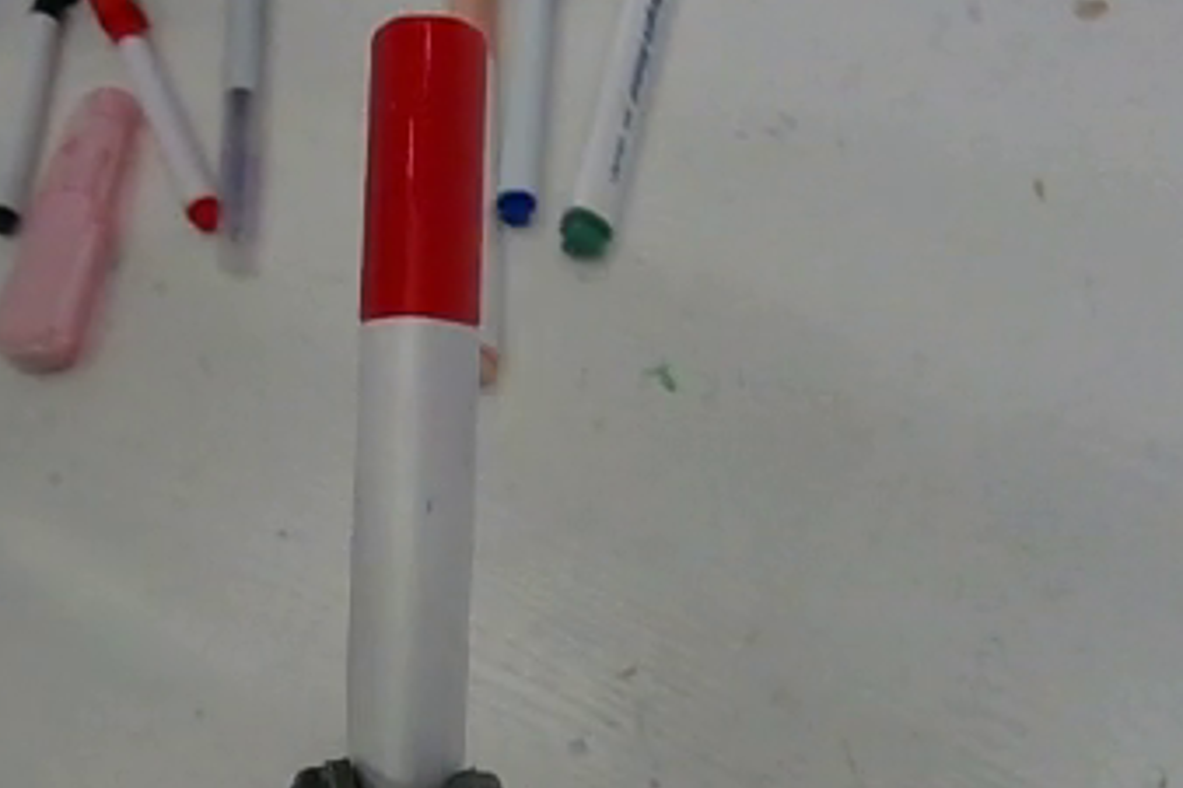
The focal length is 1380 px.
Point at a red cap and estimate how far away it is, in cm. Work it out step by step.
Pixel: (428, 57)
Endpoints: (420, 318), (432, 17)
Span in pixels = √((432 − 420)² + (318 − 17)²) = 301 px
Actual span ≈ 3.0 cm
Depth = focal length × actual span ÷ span in pixels = 1380 × 3.0 ÷ 301 = 13.8 cm
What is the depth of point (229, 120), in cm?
37.3
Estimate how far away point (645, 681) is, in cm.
29.1
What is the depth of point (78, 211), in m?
0.38
